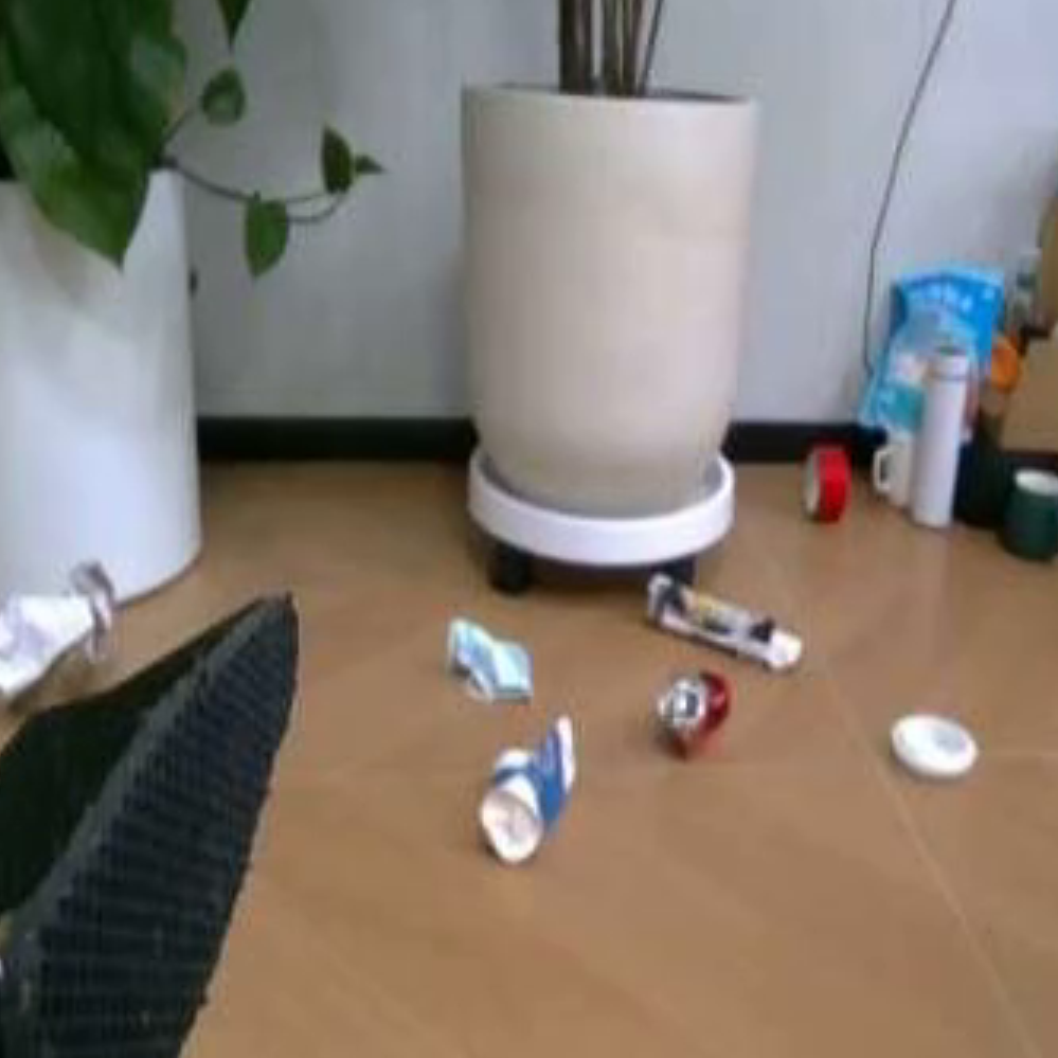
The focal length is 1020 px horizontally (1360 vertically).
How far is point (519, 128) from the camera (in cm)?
124.0
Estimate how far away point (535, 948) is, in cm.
89.2
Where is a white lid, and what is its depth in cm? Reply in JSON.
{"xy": [935, 748], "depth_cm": 114.7}
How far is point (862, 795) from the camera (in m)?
1.10
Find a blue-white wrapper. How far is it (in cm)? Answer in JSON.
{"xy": [525, 795], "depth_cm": 97.6}
